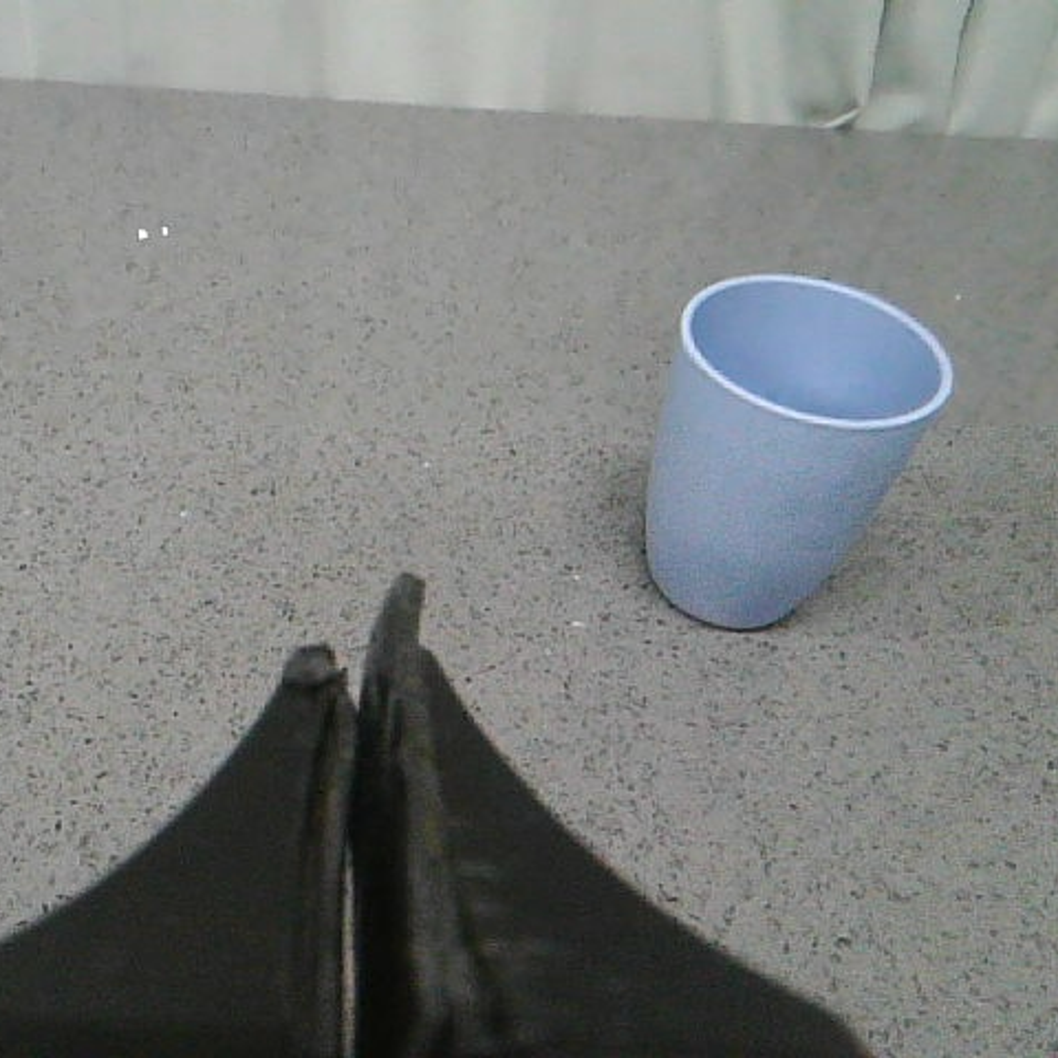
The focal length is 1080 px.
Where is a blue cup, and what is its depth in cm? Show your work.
Pixel: (805, 386)
Opposite edges: (663, 592), (856, 292)
Span in the image = sqrt((856 - 663)^2 + (592 - 292)^2) = 357 px
Physical span: about 11.8 cm
Depth = focal length * physical span / span in the image = 1080 * 11.8 / 357 = 35.7 cm
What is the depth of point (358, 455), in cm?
43.9
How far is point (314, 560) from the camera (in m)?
0.394
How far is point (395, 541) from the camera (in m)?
0.403
